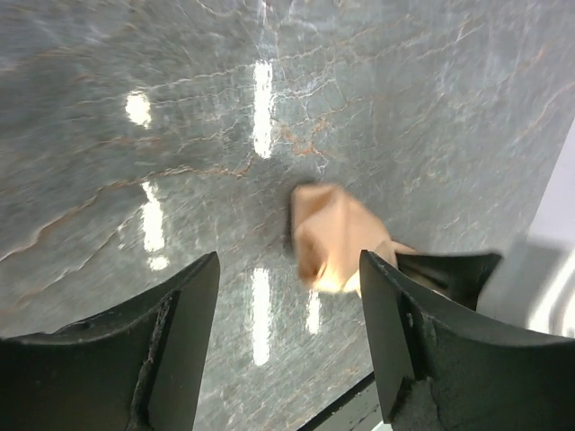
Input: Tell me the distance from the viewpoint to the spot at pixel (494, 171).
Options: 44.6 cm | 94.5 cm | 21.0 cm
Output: 44.6 cm
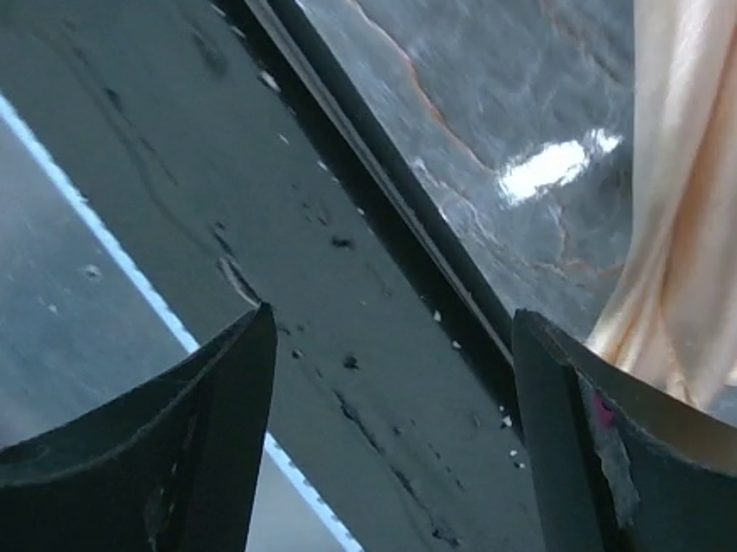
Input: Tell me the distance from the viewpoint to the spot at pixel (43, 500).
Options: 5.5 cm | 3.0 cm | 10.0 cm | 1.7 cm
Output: 5.5 cm
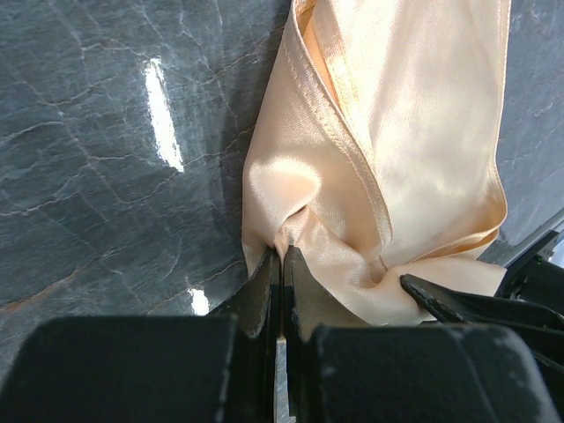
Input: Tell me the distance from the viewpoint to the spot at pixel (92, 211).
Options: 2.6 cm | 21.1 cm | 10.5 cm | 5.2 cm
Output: 10.5 cm
